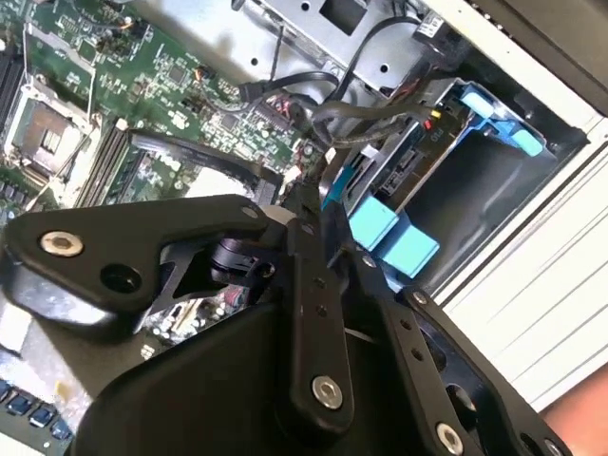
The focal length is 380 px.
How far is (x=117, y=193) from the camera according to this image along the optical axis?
34.9cm

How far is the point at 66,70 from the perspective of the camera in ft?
1.075

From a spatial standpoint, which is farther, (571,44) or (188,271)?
(571,44)

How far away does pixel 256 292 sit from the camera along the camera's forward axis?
0.354 ft

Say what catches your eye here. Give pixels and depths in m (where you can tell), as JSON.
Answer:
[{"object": "disk", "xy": [408, 171], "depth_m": 0.205}, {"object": "black wire", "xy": [334, 111]}]

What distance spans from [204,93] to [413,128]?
19.7 centimetres

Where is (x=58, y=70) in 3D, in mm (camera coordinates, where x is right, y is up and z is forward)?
(-216, 138, 328)

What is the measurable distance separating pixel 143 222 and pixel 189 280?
23mm

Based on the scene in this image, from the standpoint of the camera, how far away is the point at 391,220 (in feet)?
0.685

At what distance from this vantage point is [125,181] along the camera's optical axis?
349mm

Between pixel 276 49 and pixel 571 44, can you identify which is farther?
pixel 276 49

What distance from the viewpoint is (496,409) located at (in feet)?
0.274

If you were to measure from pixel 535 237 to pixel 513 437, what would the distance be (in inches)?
13.50

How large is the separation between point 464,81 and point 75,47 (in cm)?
31.9

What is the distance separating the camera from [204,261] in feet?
0.336

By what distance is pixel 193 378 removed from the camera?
6.2 centimetres

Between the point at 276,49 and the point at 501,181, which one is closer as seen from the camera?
the point at 501,181

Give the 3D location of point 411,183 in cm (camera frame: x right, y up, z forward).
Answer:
(6.0, 2.4, 20.7)
